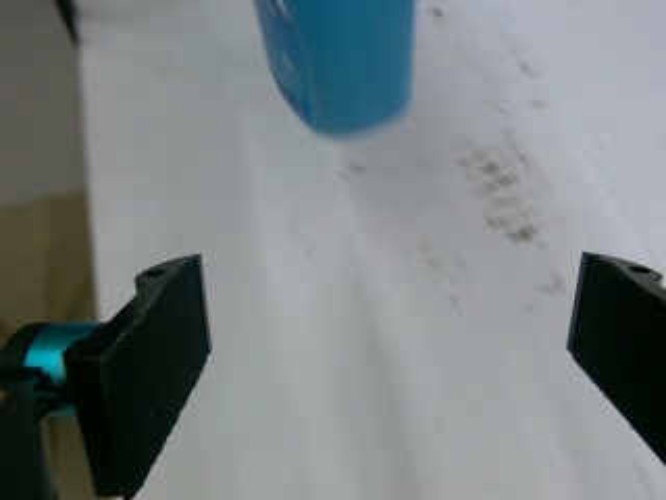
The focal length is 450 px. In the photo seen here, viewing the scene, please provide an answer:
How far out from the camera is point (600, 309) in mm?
92

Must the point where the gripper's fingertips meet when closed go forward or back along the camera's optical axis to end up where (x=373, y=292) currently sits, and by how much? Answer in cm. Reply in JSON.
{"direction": "forward", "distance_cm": 13.4}

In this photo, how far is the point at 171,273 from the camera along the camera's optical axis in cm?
8.9

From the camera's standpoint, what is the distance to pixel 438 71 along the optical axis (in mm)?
304

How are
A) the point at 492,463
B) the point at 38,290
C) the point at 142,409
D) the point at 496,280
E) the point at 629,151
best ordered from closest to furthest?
the point at 142,409
the point at 492,463
the point at 496,280
the point at 629,151
the point at 38,290

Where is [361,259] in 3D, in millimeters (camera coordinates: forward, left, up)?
(255, -16, -5)

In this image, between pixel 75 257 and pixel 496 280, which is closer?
pixel 496 280

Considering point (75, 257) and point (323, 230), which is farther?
point (75, 257)

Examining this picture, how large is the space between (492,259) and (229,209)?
0.155m

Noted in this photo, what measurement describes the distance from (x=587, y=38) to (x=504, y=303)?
0.679 feet

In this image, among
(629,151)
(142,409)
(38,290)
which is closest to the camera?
(142,409)

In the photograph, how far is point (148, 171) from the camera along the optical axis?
0.943ft

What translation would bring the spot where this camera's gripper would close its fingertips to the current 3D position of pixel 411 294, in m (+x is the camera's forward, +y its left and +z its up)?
(0.133, -0.032, -0.018)

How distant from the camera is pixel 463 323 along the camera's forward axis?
237 millimetres

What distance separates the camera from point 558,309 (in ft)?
0.776

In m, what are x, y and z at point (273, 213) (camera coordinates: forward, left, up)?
(0.269, 0.035, 0.022)

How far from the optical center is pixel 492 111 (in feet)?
0.947

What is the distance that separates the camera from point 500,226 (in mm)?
257

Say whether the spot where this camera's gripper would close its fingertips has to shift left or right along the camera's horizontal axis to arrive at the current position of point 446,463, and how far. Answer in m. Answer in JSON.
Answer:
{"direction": "right", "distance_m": 0.043}

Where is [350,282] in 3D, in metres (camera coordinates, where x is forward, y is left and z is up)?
(0.250, -0.010, -0.018)

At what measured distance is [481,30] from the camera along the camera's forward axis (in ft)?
1.041

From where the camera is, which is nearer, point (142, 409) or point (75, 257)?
point (142, 409)

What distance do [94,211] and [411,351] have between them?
206mm

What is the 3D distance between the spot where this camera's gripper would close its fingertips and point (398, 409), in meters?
0.134

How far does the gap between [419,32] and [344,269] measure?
18.7cm

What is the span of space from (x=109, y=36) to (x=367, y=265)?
26.5 centimetres

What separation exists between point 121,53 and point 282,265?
211 mm
